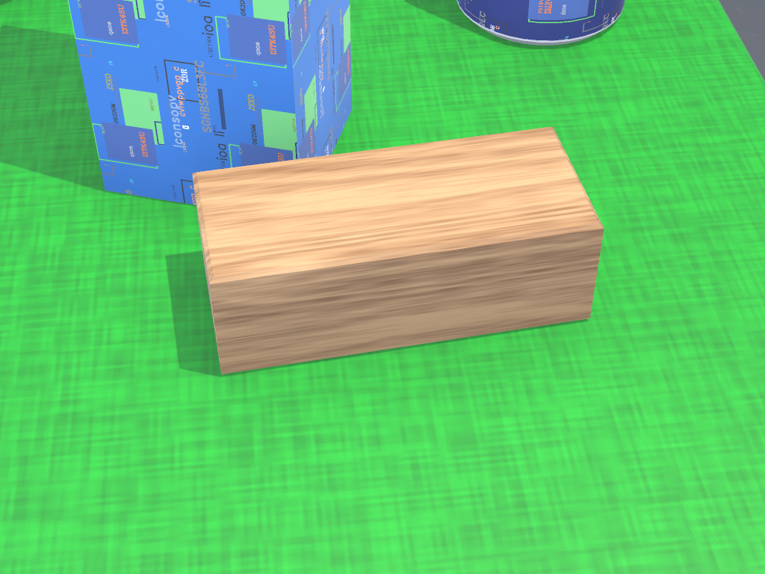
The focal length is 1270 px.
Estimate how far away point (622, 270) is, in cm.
44.1
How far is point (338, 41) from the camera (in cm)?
46.8
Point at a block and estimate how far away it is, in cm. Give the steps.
Location: (395, 247)
Opposite edges: (205, 273), (596, 214)
Size in pixels = sqrt((596 - 205)**2 + (273 - 214)**2) = 395 px
Real size ~ 12.2 cm
Depth = focal length * real size / size in pixels = 1270 * 12.2 / 395 = 39.2 cm
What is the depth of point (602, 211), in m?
0.464
